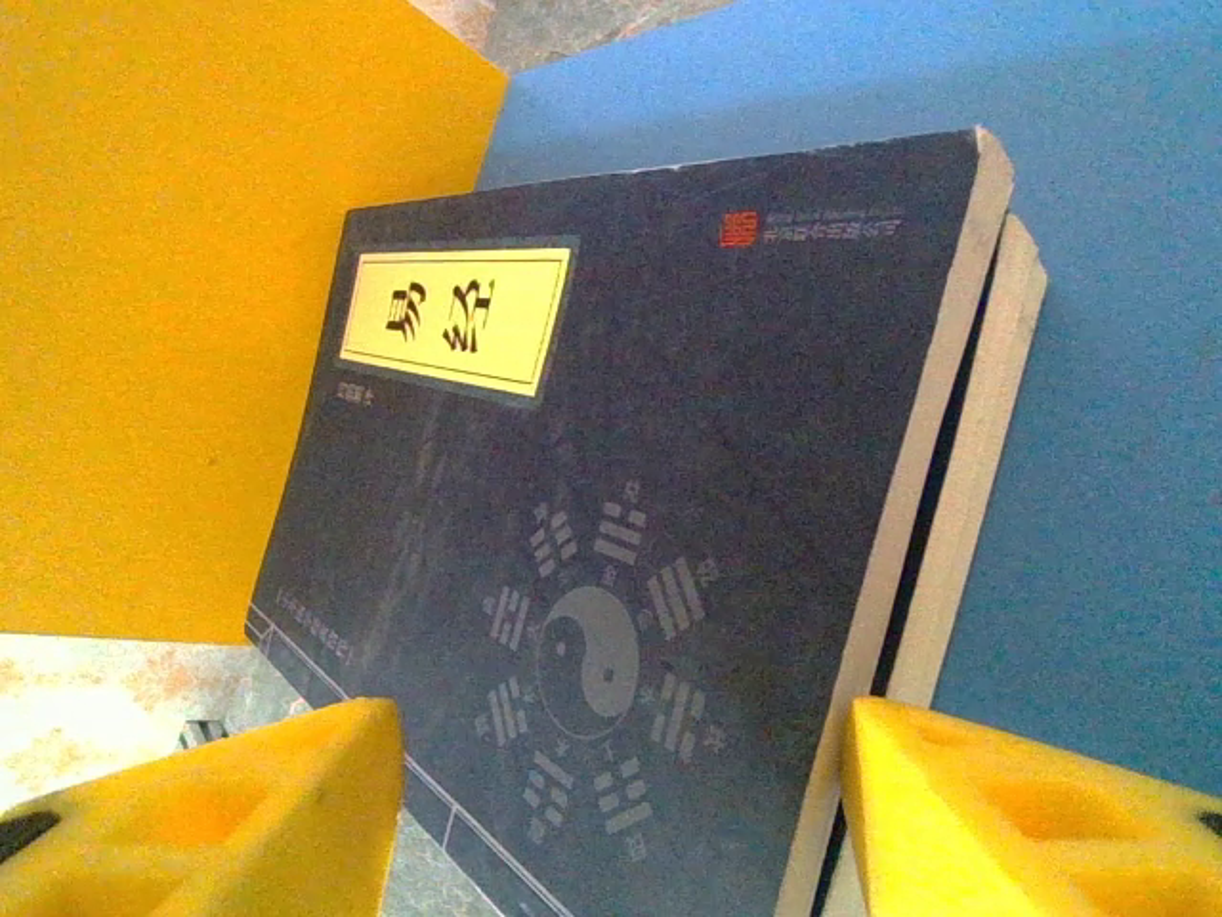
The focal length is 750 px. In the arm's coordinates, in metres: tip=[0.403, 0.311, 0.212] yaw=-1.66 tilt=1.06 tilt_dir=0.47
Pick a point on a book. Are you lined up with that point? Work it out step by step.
Book: pixel (625, 415)
Spot straight below the gripper: (702, 735)
Gap right in the image: about -0.012 m
Gap up in the image: about 0.051 m
Image right, in the arm's axes = (cos(yaw), sin(yaw)) = (cos(-1.66), sin(-1.66)) = (-0.089, -0.996)
Image up, in the arm's axes = (-sin(yaw), cos(yaw)) = (0.996, -0.089)
Move = gap right * image right + gap up * image up = -0.012 * (-0.089, -0.996) + 0.051 * (0.996, -0.089) = (0.052, 0.007) m
Target = tip + move = (0.403, 0.311) + (0.052, 0.007) = (0.455, 0.318) m
Length of the move = sqrt(0.052^2 + 0.007^2) = 0.052 m
Lined up (within 0.02 m)? 0.052 >= 0.02, so no
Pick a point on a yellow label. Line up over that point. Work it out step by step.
Yellow label: pixel (451, 316)
Spot straight below the gripper: (702, 735)
Gap right in the image: about -0.062 m
Gap up in the image: about 0.091 m
Image right, in the arm's axes = (cos(yaw), sin(yaw)) = (cos(-1.66), sin(-1.66)) = (-0.089, -0.996)
Image up, in the arm's axes = (-sin(yaw), cos(yaw)) = (0.996, -0.089)
Move = gap right * image right + gap up * image up = -0.062 * (-0.089, -0.996) + 0.091 * (0.996, -0.089) = (0.096, 0.054) m
Target = tip + move = (0.403, 0.311) + (0.096, 0.054) = (0.499, 0.365) m
Length of the move = sqrt(0.096^2 + 0.054^2) = 0.110 m
Lined up to begin with (within 0.02 m)? 0.110 >= 0.02, so no
